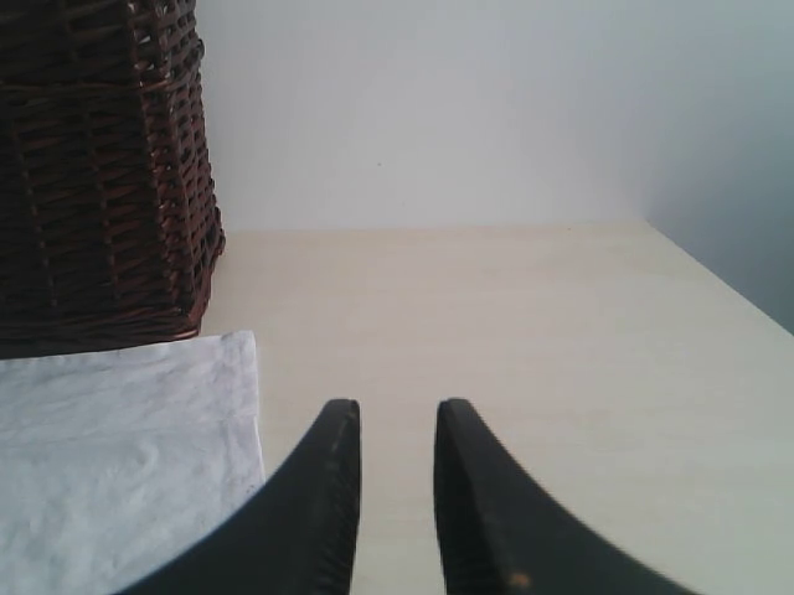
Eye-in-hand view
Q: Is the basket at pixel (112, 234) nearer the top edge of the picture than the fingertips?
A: yes
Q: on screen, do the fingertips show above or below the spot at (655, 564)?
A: above
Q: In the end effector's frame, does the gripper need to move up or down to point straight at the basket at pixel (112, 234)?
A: down
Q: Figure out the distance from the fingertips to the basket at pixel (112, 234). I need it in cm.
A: 36.9 centimeters
